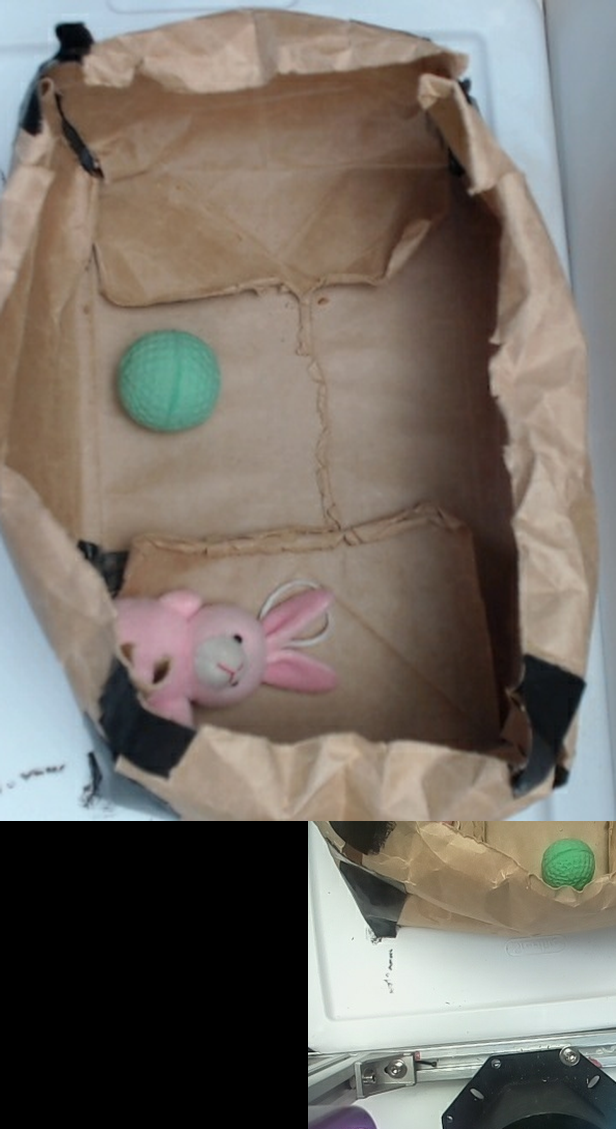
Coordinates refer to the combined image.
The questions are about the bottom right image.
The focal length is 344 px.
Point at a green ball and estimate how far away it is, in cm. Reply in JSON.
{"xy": [567, 863], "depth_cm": 24.0}
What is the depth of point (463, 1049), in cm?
28.0
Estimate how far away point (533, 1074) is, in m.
0.269
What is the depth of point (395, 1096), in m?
0.301
